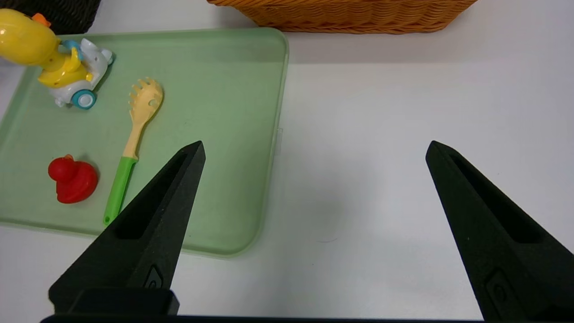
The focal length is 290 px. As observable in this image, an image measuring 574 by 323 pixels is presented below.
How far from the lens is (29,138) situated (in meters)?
0.38

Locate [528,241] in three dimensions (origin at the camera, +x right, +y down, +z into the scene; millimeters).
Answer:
(68, 21, 82)

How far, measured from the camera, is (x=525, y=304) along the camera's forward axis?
2.77 inches

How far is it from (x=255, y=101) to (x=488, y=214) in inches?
11.28

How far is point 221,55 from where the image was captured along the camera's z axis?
1.217 feet

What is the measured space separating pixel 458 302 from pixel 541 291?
0.21m

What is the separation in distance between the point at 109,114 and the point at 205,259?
0.758 ft

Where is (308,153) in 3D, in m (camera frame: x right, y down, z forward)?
(0.020, -0.012, 0.310)

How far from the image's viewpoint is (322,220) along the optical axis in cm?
28.3

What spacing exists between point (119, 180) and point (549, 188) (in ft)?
1.39

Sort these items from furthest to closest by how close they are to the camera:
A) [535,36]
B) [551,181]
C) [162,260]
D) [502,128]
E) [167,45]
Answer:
[167,45] → [535,36] → [502,128] → [551,181] → [162,260]

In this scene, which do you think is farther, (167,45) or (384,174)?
(167,45)

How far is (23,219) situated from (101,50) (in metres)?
0.23

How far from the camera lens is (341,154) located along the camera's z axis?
0.30m

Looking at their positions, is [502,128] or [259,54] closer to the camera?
[502,128]

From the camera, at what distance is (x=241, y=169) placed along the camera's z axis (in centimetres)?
31.4

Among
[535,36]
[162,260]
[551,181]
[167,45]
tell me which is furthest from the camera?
[167,45]

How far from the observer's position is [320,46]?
357mm

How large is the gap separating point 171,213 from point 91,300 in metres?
0.04

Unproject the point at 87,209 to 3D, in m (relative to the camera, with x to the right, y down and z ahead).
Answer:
(-0.230, 0.051, 0.329)

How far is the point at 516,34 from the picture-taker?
1.050ft

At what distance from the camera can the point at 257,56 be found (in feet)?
1.18

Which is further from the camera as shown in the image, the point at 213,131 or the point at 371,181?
the point at 213,131
